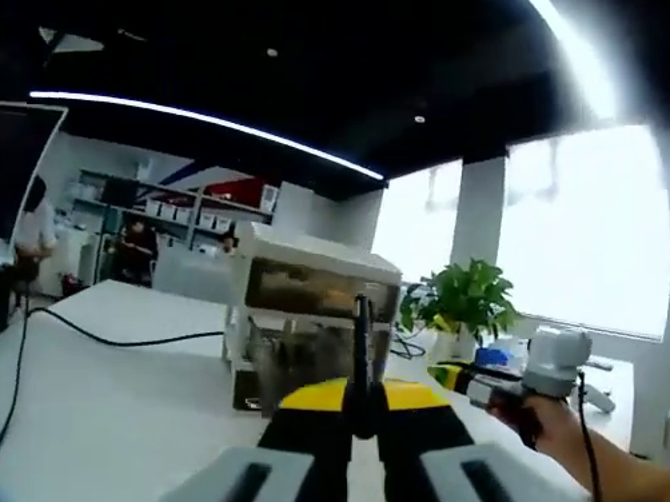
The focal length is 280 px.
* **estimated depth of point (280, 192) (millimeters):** 5493
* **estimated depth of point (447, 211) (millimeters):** 3209
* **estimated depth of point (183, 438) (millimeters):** 219
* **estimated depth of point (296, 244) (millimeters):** 347
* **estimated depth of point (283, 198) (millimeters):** 5499
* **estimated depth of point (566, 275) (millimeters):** 1719
